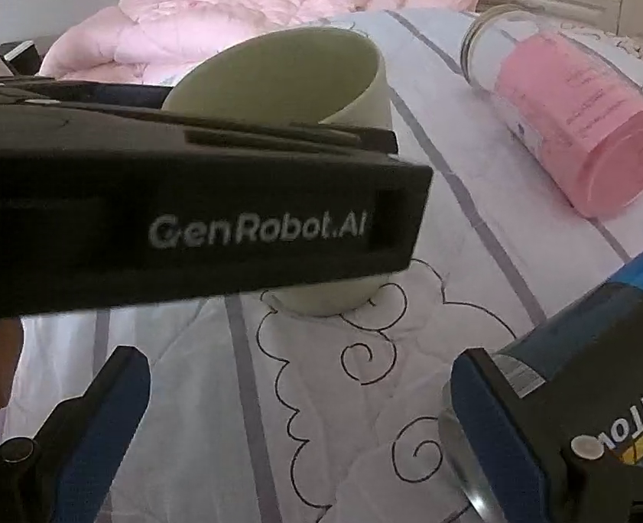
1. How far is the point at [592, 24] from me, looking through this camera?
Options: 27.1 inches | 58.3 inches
58.3 inches
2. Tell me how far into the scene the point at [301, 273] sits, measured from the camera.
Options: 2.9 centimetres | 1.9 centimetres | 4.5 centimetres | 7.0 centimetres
7.0 centimetres
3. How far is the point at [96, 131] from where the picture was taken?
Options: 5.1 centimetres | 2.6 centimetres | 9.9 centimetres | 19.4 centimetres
5.1 centimetres
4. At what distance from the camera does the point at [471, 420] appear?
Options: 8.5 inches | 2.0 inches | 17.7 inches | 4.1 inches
4.1 inches
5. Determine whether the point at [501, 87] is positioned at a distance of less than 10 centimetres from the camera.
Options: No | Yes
No
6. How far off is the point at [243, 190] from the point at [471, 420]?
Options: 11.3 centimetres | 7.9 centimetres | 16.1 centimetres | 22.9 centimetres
7.9 centimetres
